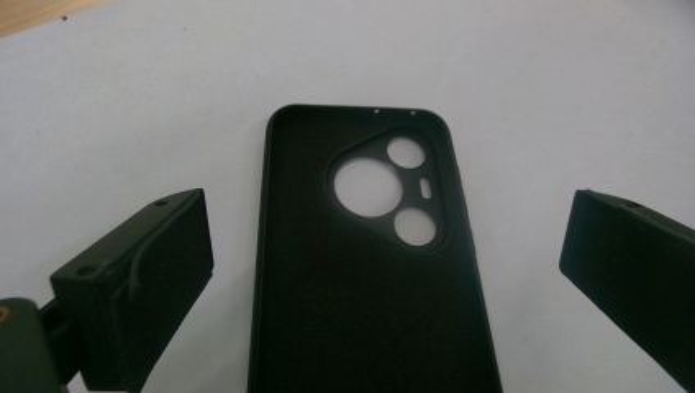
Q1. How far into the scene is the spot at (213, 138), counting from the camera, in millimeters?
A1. 156

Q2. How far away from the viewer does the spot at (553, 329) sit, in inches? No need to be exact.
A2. 5

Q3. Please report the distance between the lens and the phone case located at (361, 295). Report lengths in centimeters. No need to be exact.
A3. 13

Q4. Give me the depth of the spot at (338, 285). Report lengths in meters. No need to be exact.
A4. 0.13

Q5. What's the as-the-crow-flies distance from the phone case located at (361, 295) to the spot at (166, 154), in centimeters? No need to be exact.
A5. 10

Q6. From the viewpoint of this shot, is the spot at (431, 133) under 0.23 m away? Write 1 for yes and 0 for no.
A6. 1

